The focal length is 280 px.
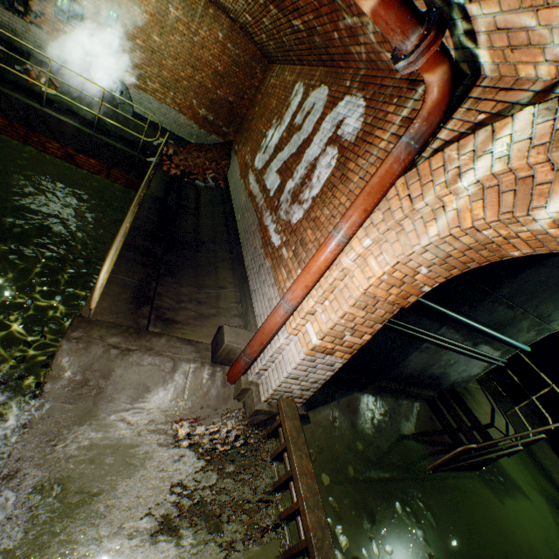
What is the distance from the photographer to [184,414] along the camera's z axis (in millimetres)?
3445

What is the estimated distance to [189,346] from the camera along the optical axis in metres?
3.93

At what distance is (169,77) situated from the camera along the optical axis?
969cm

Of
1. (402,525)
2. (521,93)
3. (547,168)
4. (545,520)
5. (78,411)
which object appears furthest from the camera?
(545,520)

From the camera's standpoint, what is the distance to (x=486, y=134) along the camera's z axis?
6.64ft

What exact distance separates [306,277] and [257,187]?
4308mm

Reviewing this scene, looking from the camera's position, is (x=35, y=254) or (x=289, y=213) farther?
(x=35, y=254)

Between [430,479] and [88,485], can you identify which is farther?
[430,479]

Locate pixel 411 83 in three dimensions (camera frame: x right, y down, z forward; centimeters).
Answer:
(147, -218, 311)

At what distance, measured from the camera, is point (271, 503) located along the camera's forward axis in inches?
134

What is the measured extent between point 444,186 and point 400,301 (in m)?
1.28

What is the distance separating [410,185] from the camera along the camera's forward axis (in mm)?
2486

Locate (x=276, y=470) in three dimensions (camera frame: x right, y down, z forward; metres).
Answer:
(-0.04, 2.40, 3.52)

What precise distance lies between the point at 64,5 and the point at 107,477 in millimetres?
12110

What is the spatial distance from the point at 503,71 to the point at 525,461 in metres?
9.73

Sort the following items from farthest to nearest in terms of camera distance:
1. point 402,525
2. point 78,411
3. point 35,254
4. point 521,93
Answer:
point 35,254 → point 402,525 → point 78,411 → point 521,93

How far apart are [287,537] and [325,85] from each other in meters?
6.76

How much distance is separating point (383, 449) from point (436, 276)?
3.70m

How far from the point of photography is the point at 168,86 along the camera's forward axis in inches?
388

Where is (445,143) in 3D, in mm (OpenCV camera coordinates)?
(1464, -1202, 2473)

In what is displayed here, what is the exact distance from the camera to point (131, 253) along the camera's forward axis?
17.0 feet

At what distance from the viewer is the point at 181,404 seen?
3473 mm

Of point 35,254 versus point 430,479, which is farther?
point 35,254
